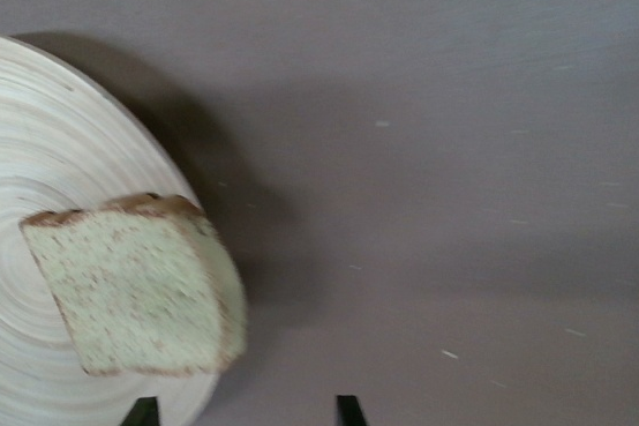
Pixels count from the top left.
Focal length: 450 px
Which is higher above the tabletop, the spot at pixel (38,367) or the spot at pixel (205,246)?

Of the spot at pixel (38,367) and the spot at pixel (205,246), the spot at pixel (205,246) is higher.

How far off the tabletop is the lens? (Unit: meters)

The camera is 0.261 m above the tabletop.

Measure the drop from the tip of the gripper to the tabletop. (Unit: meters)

The fingertips are 0.137 m off the tabletop.

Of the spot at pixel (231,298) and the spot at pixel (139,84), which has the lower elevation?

Of the spot at pixel (231,298) and the spot at pixel (139,84), the spot at pixel (139,84) is lower.

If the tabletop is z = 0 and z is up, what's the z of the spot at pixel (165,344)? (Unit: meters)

Measured up from the tabletop, the spot at pixel (165,344) is at 0.054 m.

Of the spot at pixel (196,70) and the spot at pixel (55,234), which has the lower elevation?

The one that's lower is the spot at pixel (196,70).

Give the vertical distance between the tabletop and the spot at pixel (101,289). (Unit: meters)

The spot at pixel (101,289) is 0.046 m above the tabletop.

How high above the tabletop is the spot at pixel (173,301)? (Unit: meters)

Measured up from the tabletop, the spot at pixel (173,301) is at 0.057 m.

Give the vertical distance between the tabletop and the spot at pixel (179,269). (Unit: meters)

Measured up from the tabletop, the spot at pixel (179,269) is at 0.059 m.

